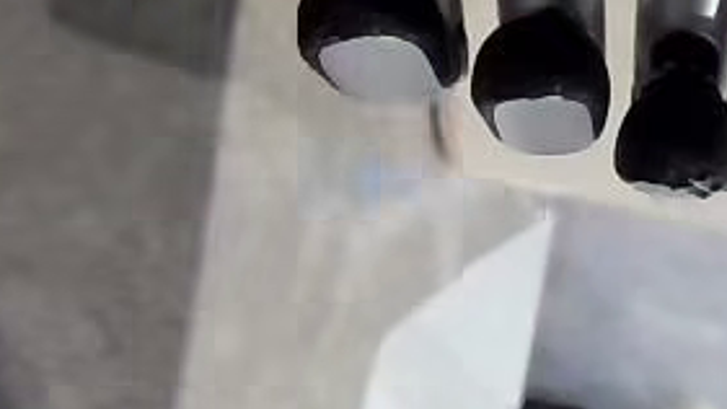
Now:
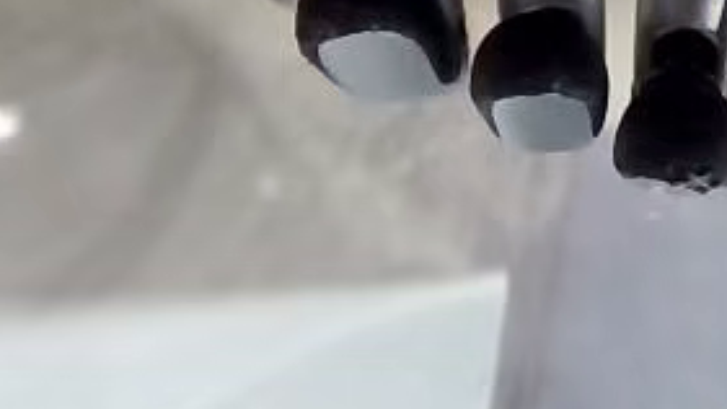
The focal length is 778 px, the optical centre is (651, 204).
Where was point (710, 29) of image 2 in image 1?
on the gripper
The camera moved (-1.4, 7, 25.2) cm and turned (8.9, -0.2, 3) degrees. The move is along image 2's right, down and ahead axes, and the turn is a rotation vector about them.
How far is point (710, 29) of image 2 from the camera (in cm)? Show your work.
In image 1: it moves with the camera, so can't triangulate
Depth by eye ≈ 12.2 cm
